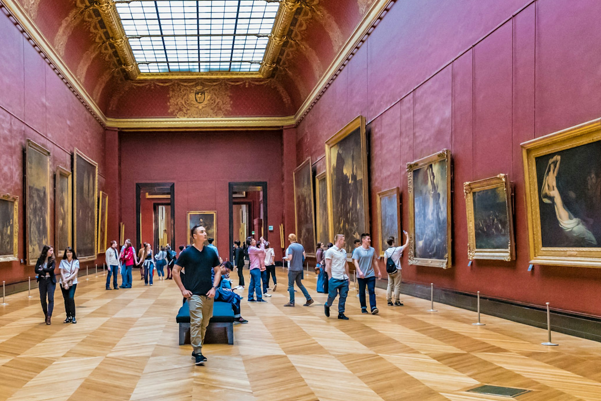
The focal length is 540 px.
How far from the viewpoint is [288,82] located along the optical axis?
29930mm

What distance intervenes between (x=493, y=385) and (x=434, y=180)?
26.8ft

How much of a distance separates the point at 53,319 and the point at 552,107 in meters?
9.75

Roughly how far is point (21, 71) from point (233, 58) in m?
13.4

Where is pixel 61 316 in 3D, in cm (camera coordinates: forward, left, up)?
(1061, 507, -245)

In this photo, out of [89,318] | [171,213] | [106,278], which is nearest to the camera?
[89,318]

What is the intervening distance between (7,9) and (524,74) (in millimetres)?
13805

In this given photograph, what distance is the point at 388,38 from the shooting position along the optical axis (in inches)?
688

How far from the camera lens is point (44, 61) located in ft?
61.6

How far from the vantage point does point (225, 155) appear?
31.7 metres

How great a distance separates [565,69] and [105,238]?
936 inches

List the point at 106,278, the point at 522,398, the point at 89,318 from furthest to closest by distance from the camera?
the point at 106,278
the point at 89,318
the point at 522,398

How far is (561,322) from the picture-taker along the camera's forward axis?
9.46m

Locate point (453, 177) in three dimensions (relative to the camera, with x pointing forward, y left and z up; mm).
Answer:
(13181, -3341, 477)

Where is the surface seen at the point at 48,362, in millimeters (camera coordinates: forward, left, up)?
(6392, 3254, -2086)

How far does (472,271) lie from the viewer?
12348 millimetres

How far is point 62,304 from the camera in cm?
1324

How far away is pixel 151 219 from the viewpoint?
134 feet

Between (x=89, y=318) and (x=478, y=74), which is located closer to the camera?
(x=89, y=318)

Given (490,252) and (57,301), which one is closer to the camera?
(490,252)

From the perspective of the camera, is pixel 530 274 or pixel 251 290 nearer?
pixel 530 274

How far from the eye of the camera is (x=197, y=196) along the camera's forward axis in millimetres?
30904

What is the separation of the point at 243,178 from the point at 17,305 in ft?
66.3
